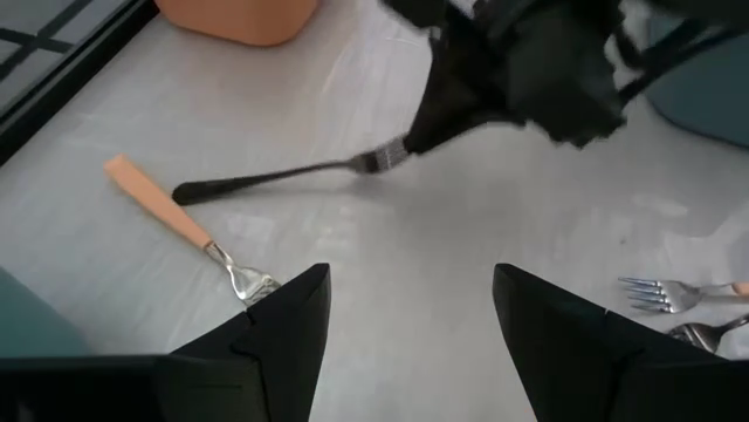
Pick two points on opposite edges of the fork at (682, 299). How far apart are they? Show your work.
Actual size ≈ 2.3 cm
Endpoints: (682, 311), (684, 282)
Size in the image = sqrt((684 - 682)^2 + (311 - 282)^2) = 29 px
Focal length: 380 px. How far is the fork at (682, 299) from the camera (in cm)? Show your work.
Depth = focal length * actual size / size in the image = 380 * 2.3 / 29 = 30.1 cm
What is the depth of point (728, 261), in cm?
31.6
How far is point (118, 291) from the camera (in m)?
0.26
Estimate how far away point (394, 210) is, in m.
0.31
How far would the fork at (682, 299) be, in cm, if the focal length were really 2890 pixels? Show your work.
Depth = focal length * actual size / size in the image = 2890 * 2.3 / 29 = 229.2 cm
